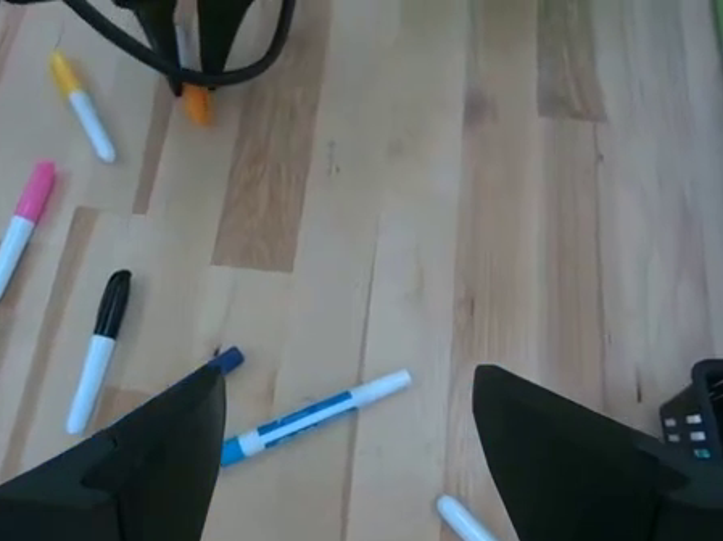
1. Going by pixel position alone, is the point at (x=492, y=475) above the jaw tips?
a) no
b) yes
a
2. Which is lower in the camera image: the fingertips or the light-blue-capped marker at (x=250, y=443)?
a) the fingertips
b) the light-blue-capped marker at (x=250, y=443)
b
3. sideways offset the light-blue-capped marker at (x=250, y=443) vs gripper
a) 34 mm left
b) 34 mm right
a
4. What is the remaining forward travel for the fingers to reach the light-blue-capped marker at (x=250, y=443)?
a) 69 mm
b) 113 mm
b
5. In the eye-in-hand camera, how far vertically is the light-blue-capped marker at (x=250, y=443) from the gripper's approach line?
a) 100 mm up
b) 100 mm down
b
